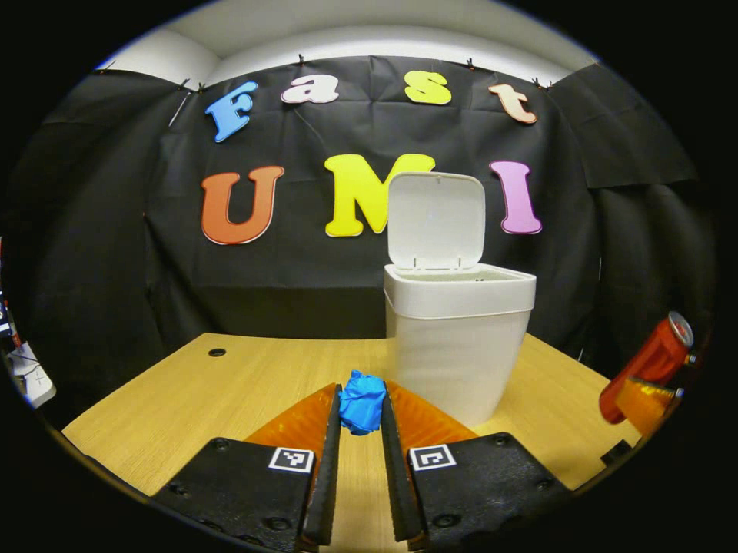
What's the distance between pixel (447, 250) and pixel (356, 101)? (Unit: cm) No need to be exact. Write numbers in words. seventy-one centimetres
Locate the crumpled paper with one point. (363, 402)
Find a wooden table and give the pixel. (195, 399)
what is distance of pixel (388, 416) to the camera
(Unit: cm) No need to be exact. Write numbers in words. ten centimetres
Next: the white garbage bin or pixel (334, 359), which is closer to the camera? the white garbage bin
